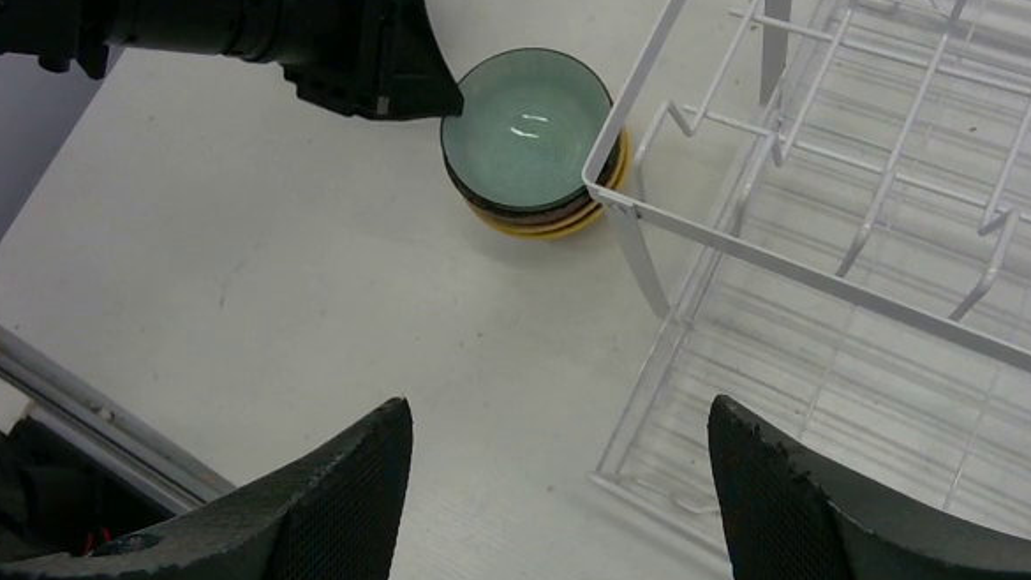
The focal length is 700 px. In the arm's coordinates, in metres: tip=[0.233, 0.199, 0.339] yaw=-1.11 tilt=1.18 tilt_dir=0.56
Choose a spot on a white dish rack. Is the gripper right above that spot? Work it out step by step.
White dish rack: pixel (908, 379)
Going straight down, the gripper lands at: (687, 480)
Gap right in the image ≈ 0.144 m
Gap up in the image ≈ 0.060 m
Image right, in the arm's axes = (cos(yaw), sin(yaw)) = (cos(-1.11), sin(-1.11)) = (0.445, -0.896)
Image up, in the arm's axes = (-sin(yaw), cos(yaw)) = (0.896, 0.445)
Move = gap right × image right + gap up × image up = 0.144 × (0.445, -0.896) + 0.060 × (0.896, 0.445) = (0.118, -0.102) m
Goal = tip + move = (0.233, 0.199) + (0.118, -0.102) = (0.351, 0.097) m
Length of the move = √(0.118² + (-0.102)²) = 0.156 m
Lined up (within 0.02 m)? 0.156 ≥ 0.02, so no
